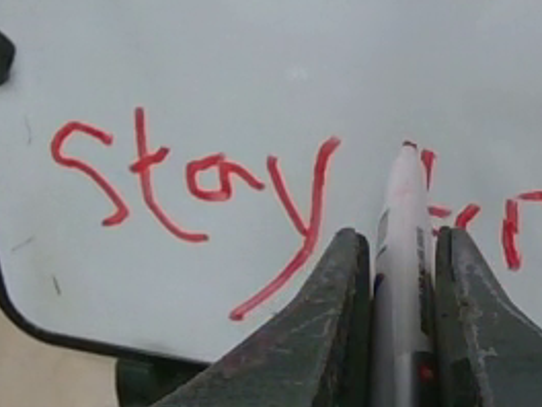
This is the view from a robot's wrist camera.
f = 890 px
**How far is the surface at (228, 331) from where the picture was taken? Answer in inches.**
Estimated at 11.8 in.

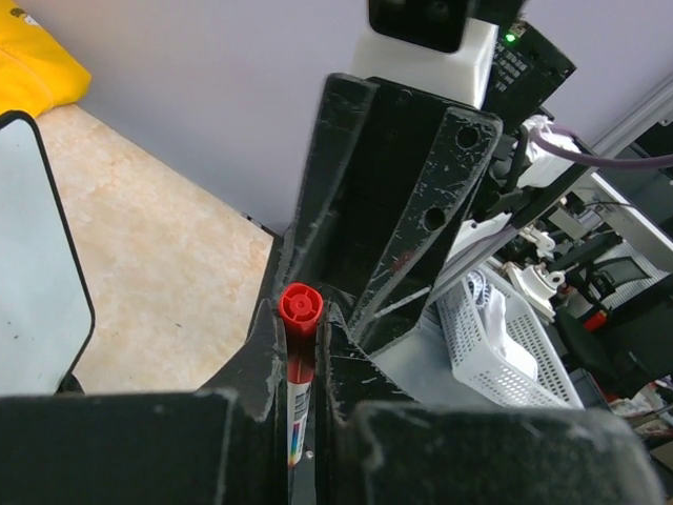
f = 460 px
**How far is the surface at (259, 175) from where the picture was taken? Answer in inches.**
Estimated at 30.6 in.

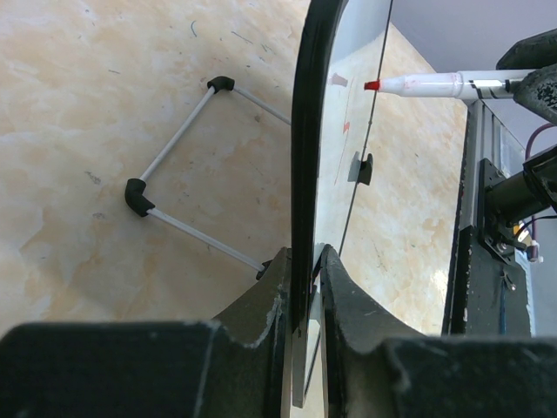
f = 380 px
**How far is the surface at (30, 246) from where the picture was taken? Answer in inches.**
Estimated at 8.0 in.

